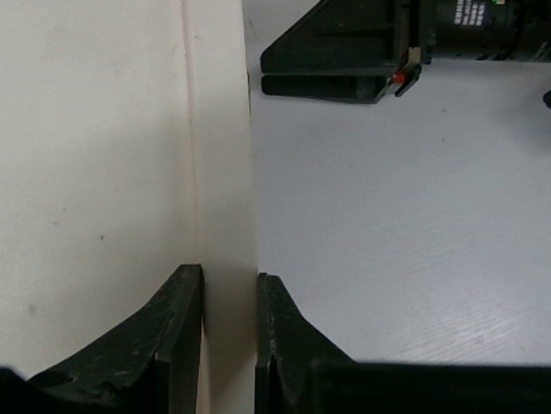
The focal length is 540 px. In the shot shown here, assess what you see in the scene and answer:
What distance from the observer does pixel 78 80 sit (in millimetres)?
147

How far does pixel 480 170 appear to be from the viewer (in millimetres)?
436

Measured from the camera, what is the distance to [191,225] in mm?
148

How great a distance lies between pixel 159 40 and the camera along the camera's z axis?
150 millimetres

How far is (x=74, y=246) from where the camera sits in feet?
0.475

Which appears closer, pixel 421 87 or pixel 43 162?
pixel 43 162

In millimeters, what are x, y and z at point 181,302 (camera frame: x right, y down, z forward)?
(-20, 20, 114)

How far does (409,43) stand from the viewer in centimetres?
32.3

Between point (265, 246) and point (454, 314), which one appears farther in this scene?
point (454, 314)

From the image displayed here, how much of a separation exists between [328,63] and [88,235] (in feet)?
0.712

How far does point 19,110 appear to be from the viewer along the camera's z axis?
14.4 cm

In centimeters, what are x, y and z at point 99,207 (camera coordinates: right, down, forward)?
(-4.8, 0.0, 14.6)

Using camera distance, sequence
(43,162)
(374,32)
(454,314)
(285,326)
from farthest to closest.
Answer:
(454,314)
(374,32)
(43,162)
(285,326)

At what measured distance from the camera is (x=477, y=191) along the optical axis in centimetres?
43.5

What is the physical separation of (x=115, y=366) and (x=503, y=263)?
1.368 feet

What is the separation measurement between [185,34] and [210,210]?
0.048 metres

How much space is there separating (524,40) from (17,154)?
0.304 metres

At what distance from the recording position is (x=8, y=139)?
0.144 m

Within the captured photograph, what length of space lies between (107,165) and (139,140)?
0.43 inches

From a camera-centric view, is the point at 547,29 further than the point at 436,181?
No

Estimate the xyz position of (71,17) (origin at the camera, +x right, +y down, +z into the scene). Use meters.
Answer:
(-0.056, -0.053, 0.148)

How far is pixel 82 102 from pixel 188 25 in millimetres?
36

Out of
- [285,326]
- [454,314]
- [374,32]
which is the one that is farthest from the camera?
[454,314]
